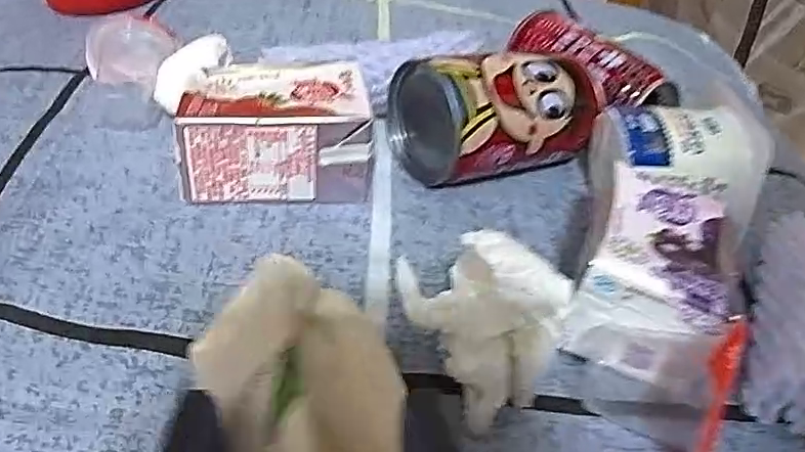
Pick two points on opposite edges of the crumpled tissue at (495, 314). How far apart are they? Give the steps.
True size: about 3.8 cm
Endpoints: (441, 346), (562, 276)
Size in the image = sqrt((562 - 441)^2 + (346 - 276)^2) = 140 px
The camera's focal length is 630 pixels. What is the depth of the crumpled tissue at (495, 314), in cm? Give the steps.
Depth = focal length * true size / size in the image = 630 * 3.8 / 140 = 17.1 cm
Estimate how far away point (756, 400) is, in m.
0.161
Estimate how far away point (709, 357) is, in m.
0.159
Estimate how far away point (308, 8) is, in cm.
40.0
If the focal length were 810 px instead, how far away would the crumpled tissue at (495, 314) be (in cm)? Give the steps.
Depth = focal length * true size / size in the image = 810 * 3.8 / 140 = 22.0 cm
